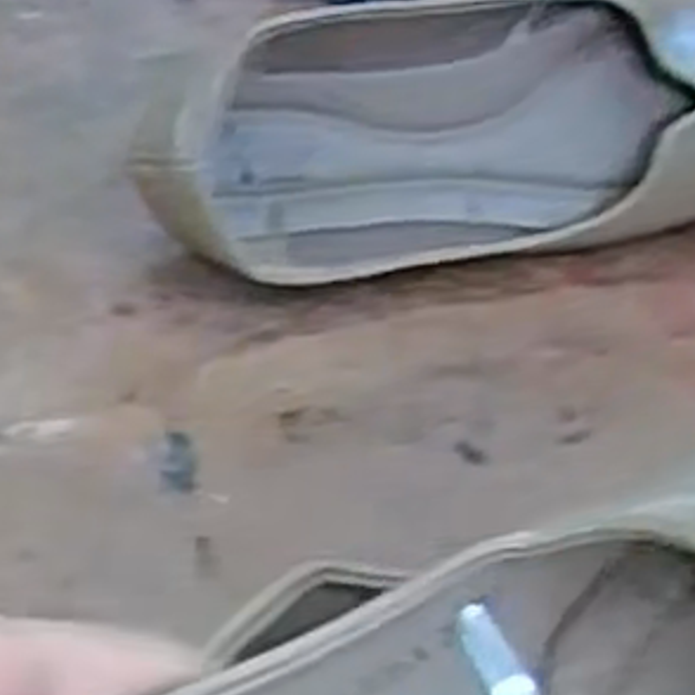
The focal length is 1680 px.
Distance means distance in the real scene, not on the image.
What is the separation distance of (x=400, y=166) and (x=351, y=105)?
0.026 metres

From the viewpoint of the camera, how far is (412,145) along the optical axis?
21.64 inches

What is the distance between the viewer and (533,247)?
54.0cm

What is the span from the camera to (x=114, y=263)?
540mm

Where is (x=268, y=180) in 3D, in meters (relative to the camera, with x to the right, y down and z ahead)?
(-0.026, -0.054, 0.545)

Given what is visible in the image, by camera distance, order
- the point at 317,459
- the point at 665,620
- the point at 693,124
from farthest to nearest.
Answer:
the point at 693,124 > the point at 317,459 > the point at 665,620

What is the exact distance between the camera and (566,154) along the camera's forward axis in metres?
0.549

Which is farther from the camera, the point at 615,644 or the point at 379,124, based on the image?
the point at 379,124

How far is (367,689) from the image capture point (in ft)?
0.929

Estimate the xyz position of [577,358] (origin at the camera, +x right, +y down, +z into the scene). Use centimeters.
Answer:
(7.1, 0.3, 51.3)

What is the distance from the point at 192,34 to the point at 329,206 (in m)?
0.138

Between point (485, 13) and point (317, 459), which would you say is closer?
point (317, 459)

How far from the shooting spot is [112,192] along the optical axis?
0.559 m

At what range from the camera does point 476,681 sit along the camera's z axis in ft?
0.953

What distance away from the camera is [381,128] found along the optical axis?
548 millimetres

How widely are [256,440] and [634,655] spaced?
0.209 m

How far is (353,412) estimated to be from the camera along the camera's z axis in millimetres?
495

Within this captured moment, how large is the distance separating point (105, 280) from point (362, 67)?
108mm

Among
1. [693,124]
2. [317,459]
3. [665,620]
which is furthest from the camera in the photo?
[693,124]

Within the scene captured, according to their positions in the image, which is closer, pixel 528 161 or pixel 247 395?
pixel 247 395

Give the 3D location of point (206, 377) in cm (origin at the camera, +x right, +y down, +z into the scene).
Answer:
(-4.2, 0.9, 50.2)

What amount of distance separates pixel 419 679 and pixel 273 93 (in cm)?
29.0

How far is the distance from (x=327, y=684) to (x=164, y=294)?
10.43 inches
